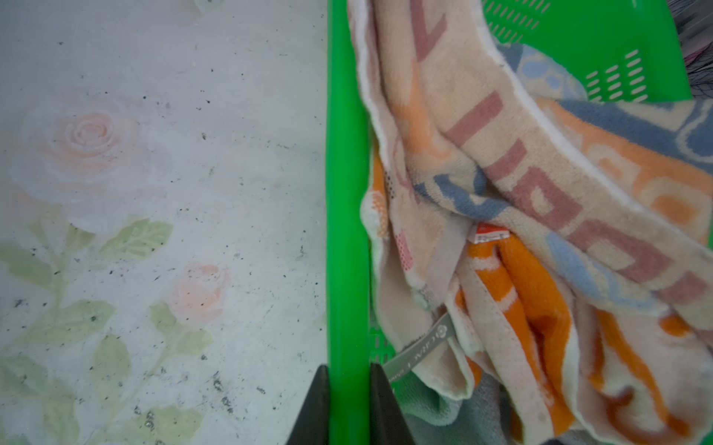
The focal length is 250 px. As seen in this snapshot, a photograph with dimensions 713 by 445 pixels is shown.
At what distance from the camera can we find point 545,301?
0.129m

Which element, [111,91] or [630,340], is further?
[111,91]

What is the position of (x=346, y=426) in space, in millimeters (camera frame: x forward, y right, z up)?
(66, -1, -48)

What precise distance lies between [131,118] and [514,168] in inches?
11.30

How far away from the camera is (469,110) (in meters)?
0.119

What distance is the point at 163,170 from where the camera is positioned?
0.686 ft

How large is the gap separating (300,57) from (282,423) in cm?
30.2

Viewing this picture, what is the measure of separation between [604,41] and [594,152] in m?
0.114

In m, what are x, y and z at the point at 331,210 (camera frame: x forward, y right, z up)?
(0.090, -0.007, 0.008)

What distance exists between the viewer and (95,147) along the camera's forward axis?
20.5cm

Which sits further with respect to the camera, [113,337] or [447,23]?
[113,337]

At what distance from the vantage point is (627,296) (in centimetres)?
12.2

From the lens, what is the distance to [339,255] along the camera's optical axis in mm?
87

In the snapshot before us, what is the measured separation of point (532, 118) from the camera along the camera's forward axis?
0.116 m

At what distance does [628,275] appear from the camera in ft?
0.405

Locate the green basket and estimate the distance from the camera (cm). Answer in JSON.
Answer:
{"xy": [347, 192], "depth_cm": 8.9}

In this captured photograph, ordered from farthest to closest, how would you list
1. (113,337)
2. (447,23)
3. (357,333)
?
(113,337) > (447,23) > (357,333)

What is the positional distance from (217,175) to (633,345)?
28.7 cm
